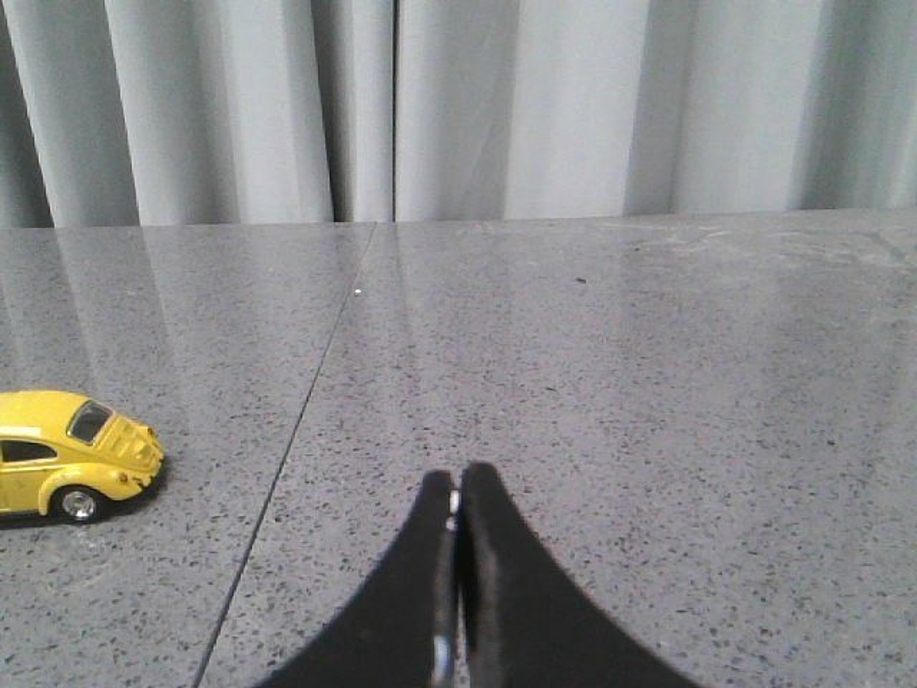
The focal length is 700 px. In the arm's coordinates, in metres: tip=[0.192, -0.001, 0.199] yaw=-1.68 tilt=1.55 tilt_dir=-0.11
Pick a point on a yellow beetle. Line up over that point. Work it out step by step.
Yellow beetle: pixel (72, 455)
Where the gripper would land: below the picture
Gap right in the picture ≈ -0.150 m
Gap up in the picture ≈ 0.128 m
Picture right, in the arm's axes = (cos(yaw), sin(yaw)) = (cos(-1.68), sin(-1.68)) = (-0.109, -0.994)
Picture up, in the arm's axes = (-sin(yaw), cos(yaw)) = (0.994, -0.109)
Move = gap right * picture right + gap up * picture up = -0.150 * (-0.109, -0.994) + 0.128 * (0.994, -0.109) = (0.144, 0.135) m
New position = tip + move = (0.192, -0.001) + (0.144, 0.135) = (0.336, 0.134) m
Length of the move = sqrt(0.144^2 + 0.135^2) = 0.197 m
Already lined up (within 0.02 m)? 0.197 >= 0.02, so no
